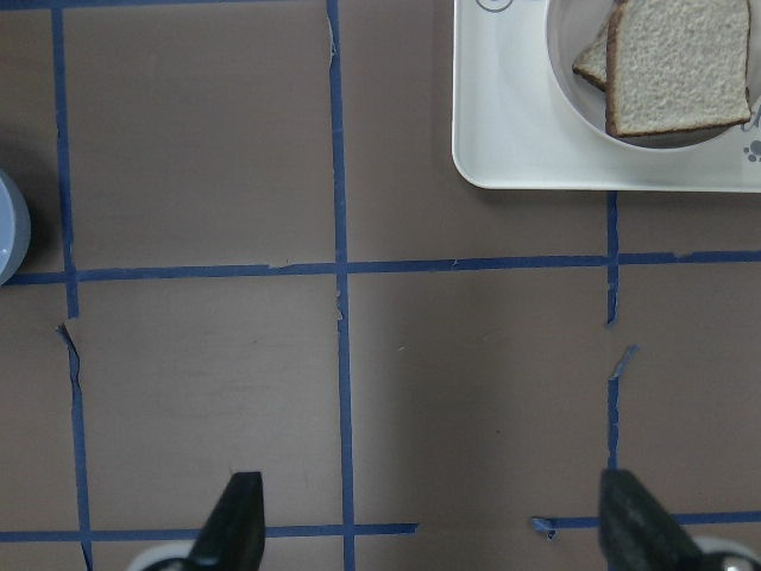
Measured along the approach axis, the fingertips are short of the bread at (678, 60) by 12 in.
In the plane normal to the approach direction, the tool must move to align with the bread at (678, 60) by 9 in to the right and 8 in up.
